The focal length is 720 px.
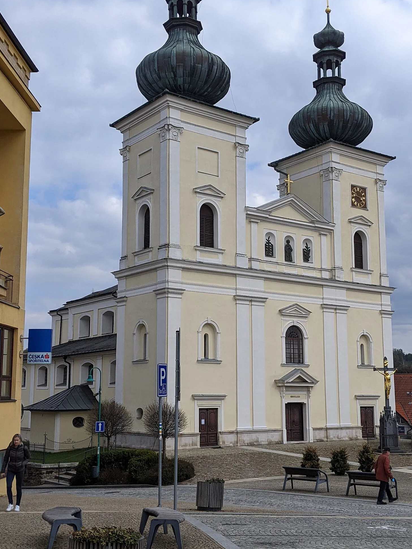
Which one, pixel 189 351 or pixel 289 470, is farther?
pixel 189 351

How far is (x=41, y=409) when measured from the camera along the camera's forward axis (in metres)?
40.8

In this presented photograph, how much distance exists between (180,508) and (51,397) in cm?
3076

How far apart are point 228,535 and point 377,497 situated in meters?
8.74

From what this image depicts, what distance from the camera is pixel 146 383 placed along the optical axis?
3536cm

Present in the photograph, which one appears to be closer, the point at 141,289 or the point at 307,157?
the point at 141,289

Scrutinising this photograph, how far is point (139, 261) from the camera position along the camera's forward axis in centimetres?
3721

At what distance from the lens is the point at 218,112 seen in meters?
37.7

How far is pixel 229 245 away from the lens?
37.3 m

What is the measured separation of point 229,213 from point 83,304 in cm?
2215

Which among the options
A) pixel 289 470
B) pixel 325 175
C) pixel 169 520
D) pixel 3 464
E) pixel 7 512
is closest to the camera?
pixel 169 520

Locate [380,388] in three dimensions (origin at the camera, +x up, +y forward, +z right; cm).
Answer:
(-686, 4303, 1047)

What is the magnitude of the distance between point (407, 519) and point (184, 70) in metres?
28.4

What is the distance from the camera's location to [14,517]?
1135 centimetres

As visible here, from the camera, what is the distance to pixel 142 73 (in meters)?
38.5

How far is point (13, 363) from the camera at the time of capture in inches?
750

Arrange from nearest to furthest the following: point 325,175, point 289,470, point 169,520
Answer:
point 169,520, point 289,470, point 325,175

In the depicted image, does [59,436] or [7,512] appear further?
[59,436]

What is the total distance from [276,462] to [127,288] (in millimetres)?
12966

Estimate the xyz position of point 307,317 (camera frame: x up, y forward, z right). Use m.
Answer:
(-2.41, 40.24, 5.71)

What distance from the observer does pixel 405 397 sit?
64.9 meters

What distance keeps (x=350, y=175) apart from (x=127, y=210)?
575 inches

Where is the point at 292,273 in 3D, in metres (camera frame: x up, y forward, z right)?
(0.04, 39.77, 4.78)
